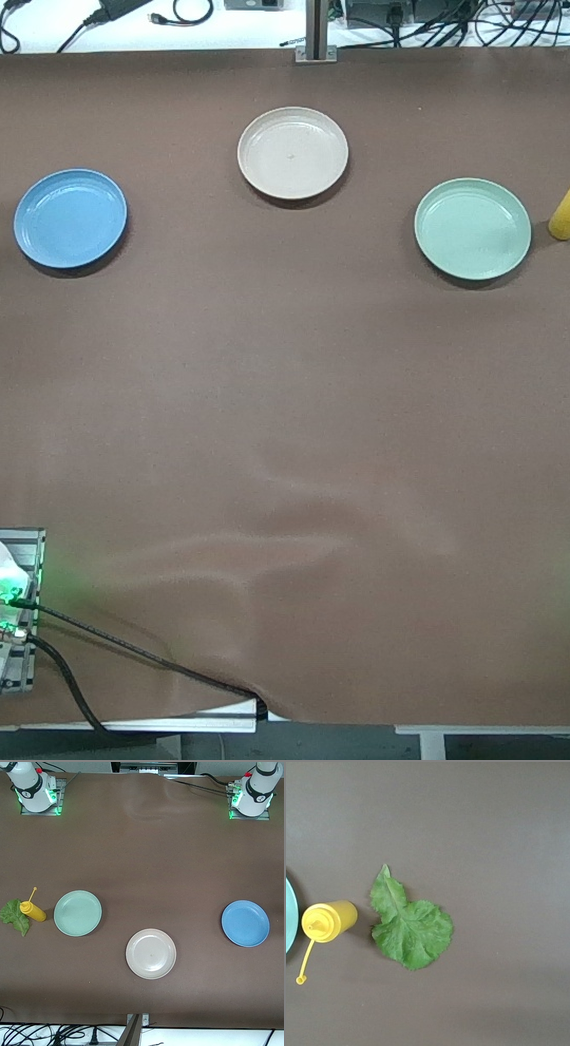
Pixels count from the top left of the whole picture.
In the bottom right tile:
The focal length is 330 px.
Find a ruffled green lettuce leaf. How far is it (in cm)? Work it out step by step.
Position in the image: (411, 927)
Endpoints: (370, 898), (441, 953)
Size in the image = sqrt((441 - 370)^2 + (953 - 898)^2) = 90 px
Actual size: about 14.5 cm
Depth = focal length * actual size / size in the image = 330 * 14.5 / 90 = 53.2 cm
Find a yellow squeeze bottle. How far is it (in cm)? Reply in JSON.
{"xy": [331, 920], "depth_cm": 39.0}
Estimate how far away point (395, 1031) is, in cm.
57.5
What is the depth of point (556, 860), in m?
0.51
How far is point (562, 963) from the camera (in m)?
0.54
